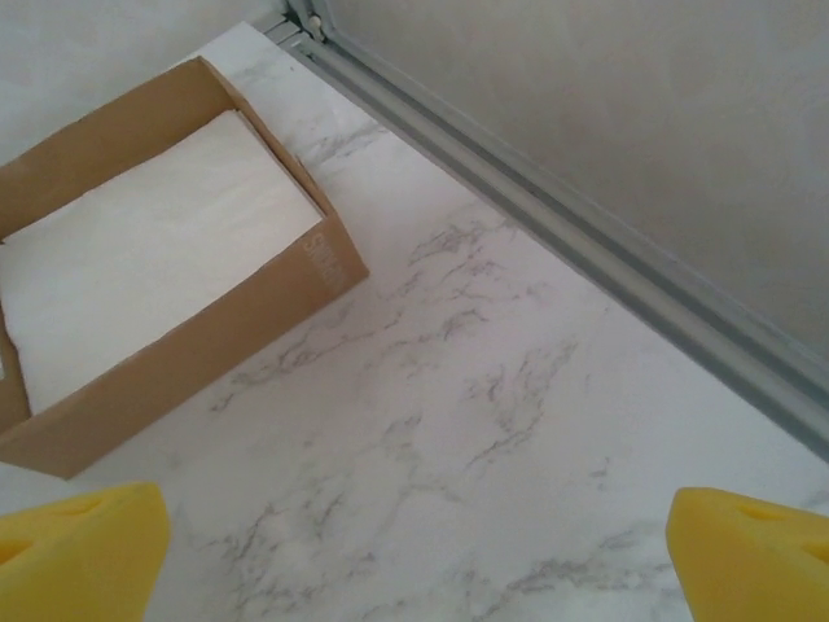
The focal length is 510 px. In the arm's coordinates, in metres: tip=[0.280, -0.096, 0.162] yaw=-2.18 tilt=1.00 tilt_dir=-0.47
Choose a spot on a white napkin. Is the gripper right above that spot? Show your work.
White napkin: pixel (105, 275)
Spot straight below the gripper: (490, 580)
Error right in the picture ~ -0.229 m
Error up in the picture ~ 0.171 m
Picture right, in the arm's axes = (cos(yaw), sin(yaw)) = (cos(-2.18), sin(-2.18)) = (-0.572, -0.820)
Picture up, in the arm's axes = (-sin(yaw), cos(yaw)) = (0.820, -0.572)
Move = error right * picture right + error up * picture up = -0.229 * (-0.572, -0.820) + 0.171 * (0.820, -0.572) = (0.271, 0.090) m
Target = tip + move = (0.280, -0.096) + (0.271, 0.090) = (0.551, -0.006) m
Distance to move = sqrt(0.271**2 + 0.090**2) = 0.286 m
Lined up (within 0.02 m)? 0.286 >= 0.02, so no
